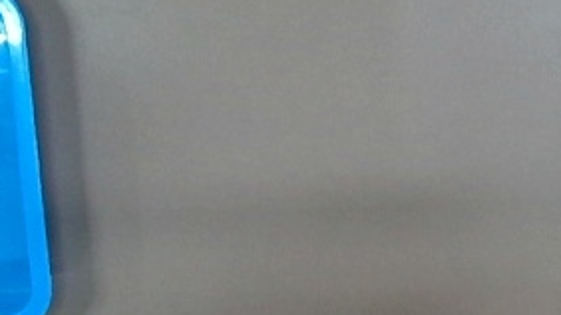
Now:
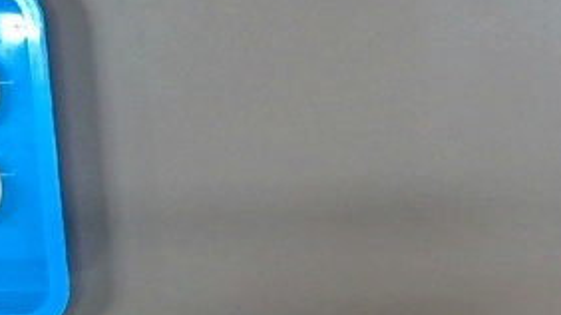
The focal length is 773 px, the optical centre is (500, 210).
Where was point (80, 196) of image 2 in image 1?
[62, 198]
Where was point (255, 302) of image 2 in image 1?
[235, 301]
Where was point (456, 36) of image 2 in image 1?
[430, 42]
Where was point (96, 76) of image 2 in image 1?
[77, 81]
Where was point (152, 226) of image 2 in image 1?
[133, 227]
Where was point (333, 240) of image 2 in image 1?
[311, 240]
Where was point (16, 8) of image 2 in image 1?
out of view
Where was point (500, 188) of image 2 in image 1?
[473, 189]
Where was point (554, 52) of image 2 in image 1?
[524, 57]
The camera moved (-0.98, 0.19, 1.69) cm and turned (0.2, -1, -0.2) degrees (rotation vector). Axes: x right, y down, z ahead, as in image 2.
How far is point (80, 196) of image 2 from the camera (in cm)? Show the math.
Match in image 1: (62, 198)
Lens distortion: small
Corrected for the turn = (62, 198) rotated by (-0.2, 1, 0.2) degrees = (80, 199)
Disparity in y = 199 − 196 = 3 px, too small to triangulate
Depth by eye ≈ 58.7 cm
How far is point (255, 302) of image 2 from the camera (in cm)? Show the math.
Match in image 1: (235, 301)
Lens distortion: small
Corrected for the turn = (235, 301) rotated by (-0.2, 1, 0.2) degrees = (250, 302)
Disparity in x = 250 − 255 = -5 px, too small to triangulate
Depth by eye ≈ 59.6 cm
